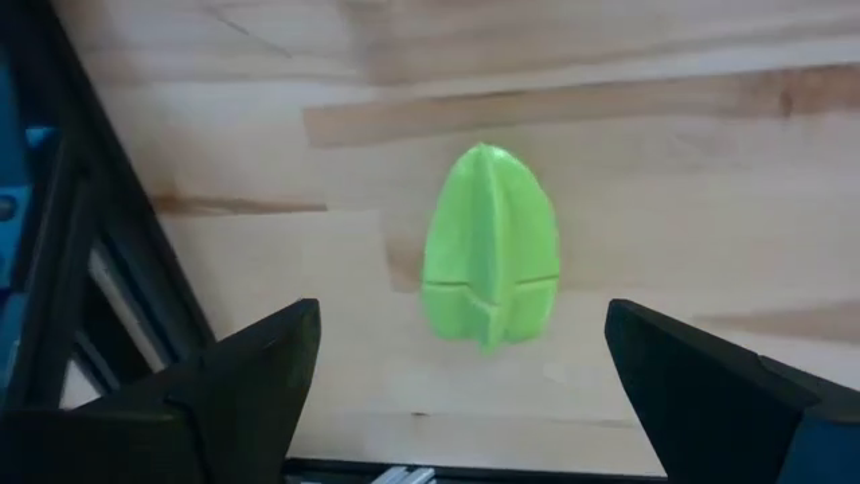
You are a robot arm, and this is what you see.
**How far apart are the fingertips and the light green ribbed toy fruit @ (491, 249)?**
4.2 centimeters

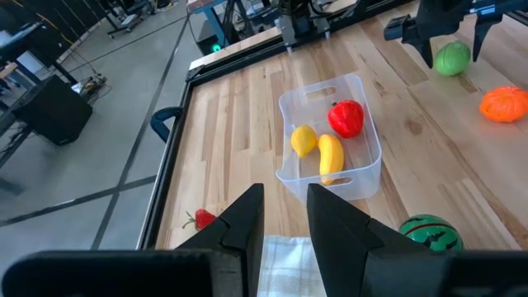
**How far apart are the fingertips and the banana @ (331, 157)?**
32.5 centimeters

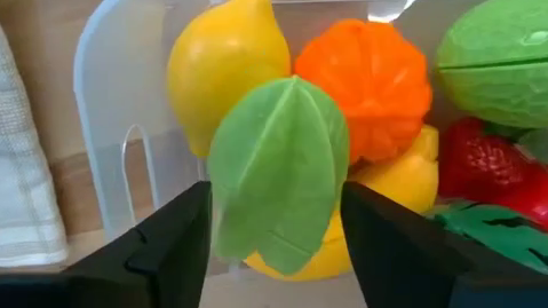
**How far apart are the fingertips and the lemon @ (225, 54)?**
4.9 centimeters

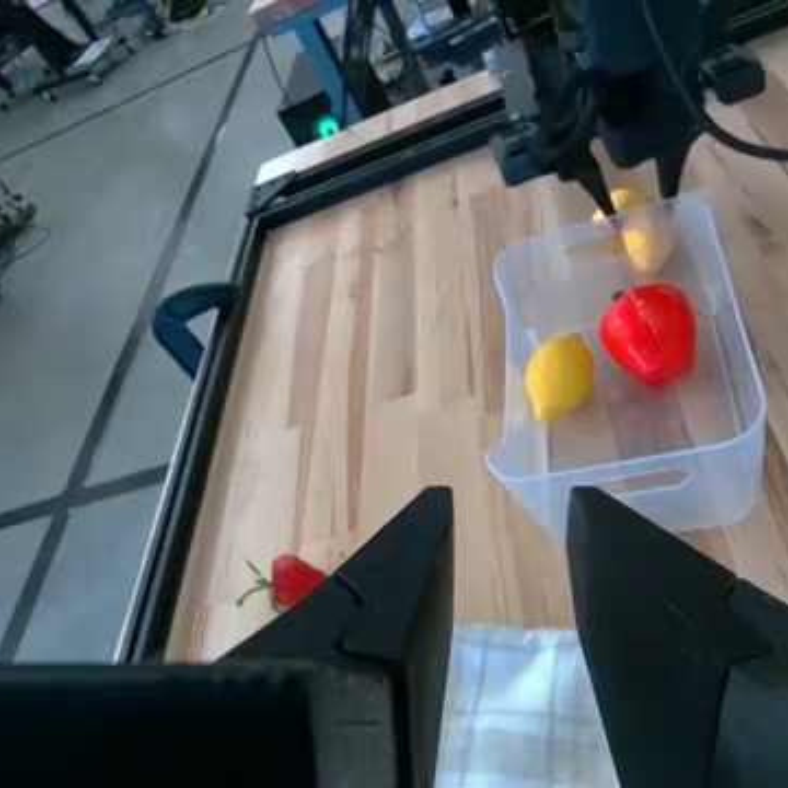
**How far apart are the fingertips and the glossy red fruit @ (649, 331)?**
35.5 centimeters

